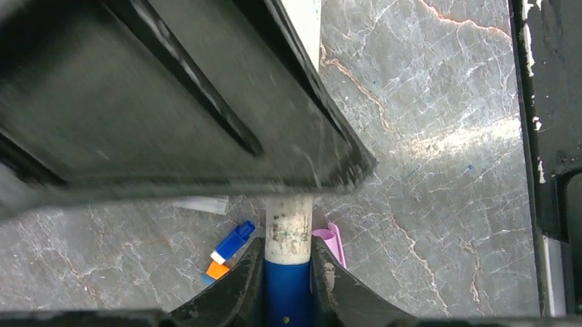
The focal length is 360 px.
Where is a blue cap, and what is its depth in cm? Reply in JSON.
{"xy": [230, 244], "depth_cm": 26.3}
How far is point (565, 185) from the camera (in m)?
0.227
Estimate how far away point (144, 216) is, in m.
0.278
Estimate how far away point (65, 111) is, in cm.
6.7
